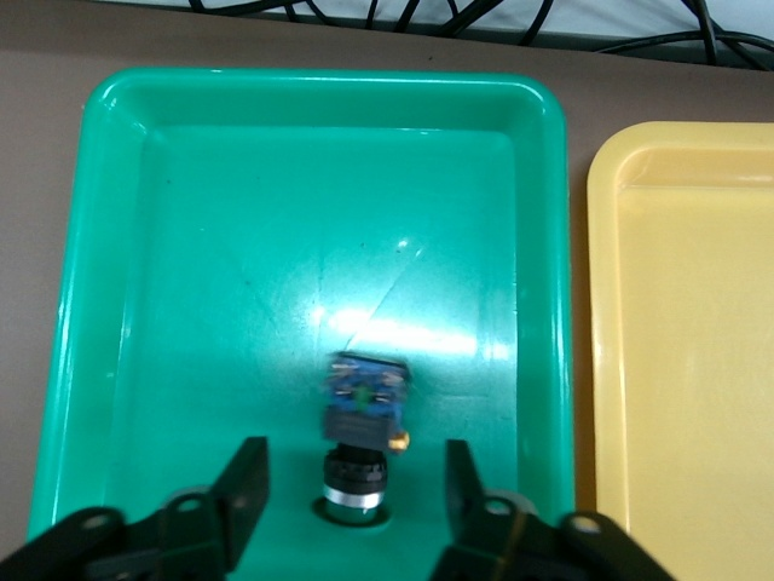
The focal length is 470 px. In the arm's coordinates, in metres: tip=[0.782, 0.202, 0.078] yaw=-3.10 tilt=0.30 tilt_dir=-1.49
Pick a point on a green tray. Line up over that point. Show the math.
Green tray: pixel (270, 220)
Going straight down, the gripper lands at: (366, 444)
Gap right in the image ~ -0.054 m
Gap up in the image ~ 0.116 m
Image right, in the arm's axes = (cos(yaw), sin(yaw)) = (cos(-3.10), sin(-3.10)) = (-0.999, -0.042)
Image up, in the arm's axes = (-sin(yaw), cos(yaw)) = (0.042, -0.999)
Move = gap right * image right + gap up * image up = -0.054 * (-0.999, -0.042) + 0.116 * (0.042, -0.999) = (0.059, -0.114) m
Goal = tip + move = (0.782, 0.202) + (0.059, -0.114) = (0.841, 0.088) m
Length of the move = sqrt(0.059**2 + (-0.114)**2) = 0.128 m
Lined up already (within 0.02 m)? 0.128 >= 0.02, so no
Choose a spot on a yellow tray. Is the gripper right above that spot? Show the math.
Yellow tray: pixel (681, 193)
Going straight down, the gripper lands at: (366, 444)
Gap right in the image ~ 0.173 m
Gap up in the image ~ 0.128 m
Image right, in the arm's axes = (cos(yaw), sin(yaw)) = (cos(-3.10), sin(-3.10)) = (-0.999, -0.042)
Image up, in the arm's axes = (-sin(yaw), cos(yaw)) = (0.042, -0.999)
Move = gap right * image right + gap up * image up = 0.173 * (-0.999, -0.042) + 0.128 * (0.042, -0.999) = (-0.167, -0.135) m
Goal = tip + move = (0.782, 0.202) + (-0.167, -0.135) = (0.615, 0.067) m
Length of the move = sqrt((-0.167)**2 + (-0.135)**2) = 0.215 m
Lined up (within 0.02 m)? 0.215 >= 0.02, so no
